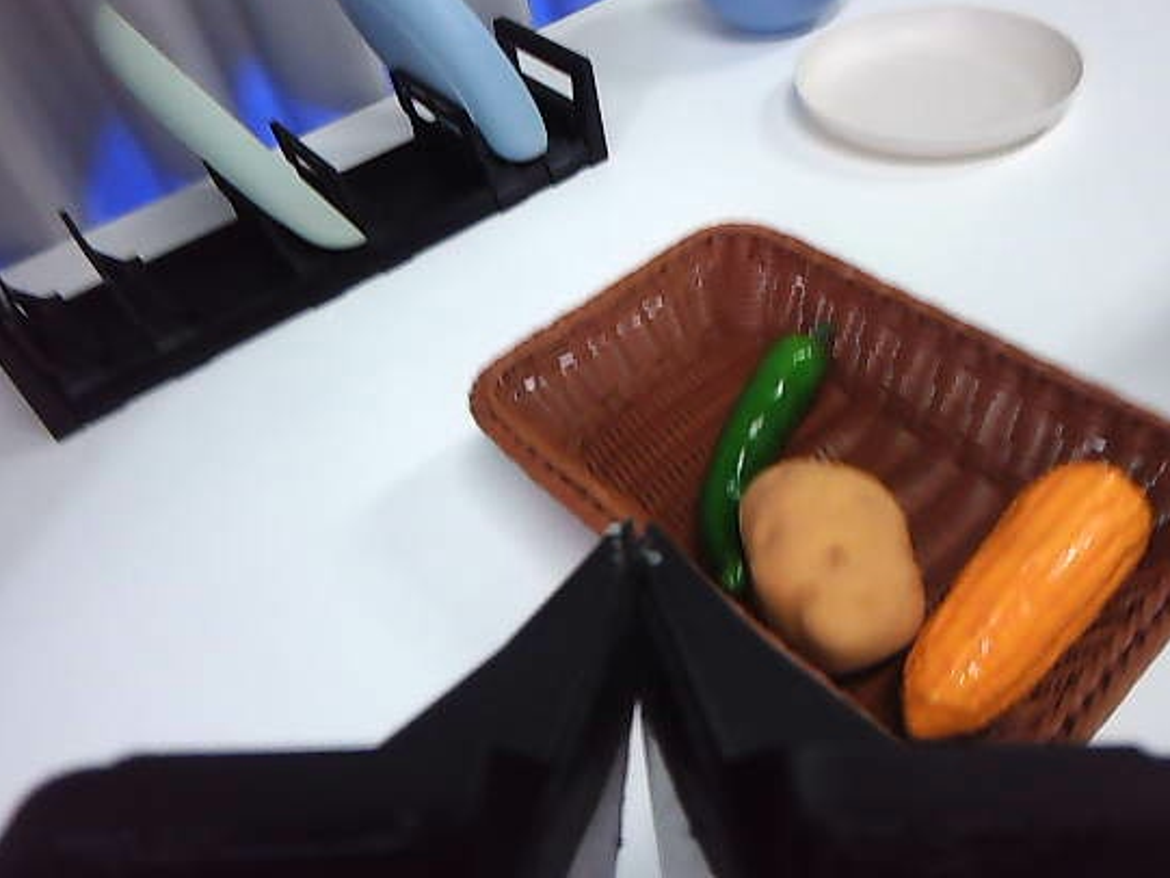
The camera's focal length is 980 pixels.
The camera depth at the brown wicker basket is 499 mm.
The tan potato measures 60 mm across.
The distance between the camera and the tan potato comes out to 361 mm.
End to end, the tan potato spans about 85 mm.
